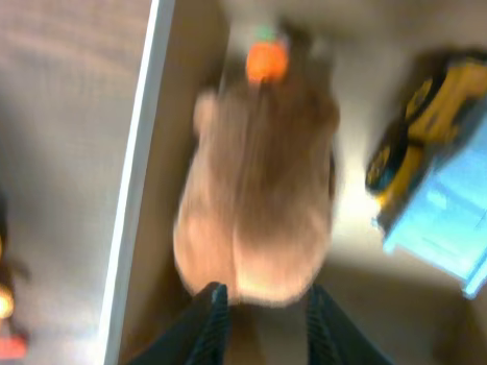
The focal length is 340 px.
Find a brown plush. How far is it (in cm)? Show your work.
Position in the image: (252, 225)
Edge pixels: (187, 183), (332, 194)
Size in the image = √((332 - 187)² + (194 - 183)²) = 145 px
True size ≈ 6.3 cm
Distance from the camera = focal length × true size / size in the image = 340 × 6.3 / 145 = 14.8 cm
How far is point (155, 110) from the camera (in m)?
0.117
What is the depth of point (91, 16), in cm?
21.5
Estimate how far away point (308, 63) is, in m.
0.204
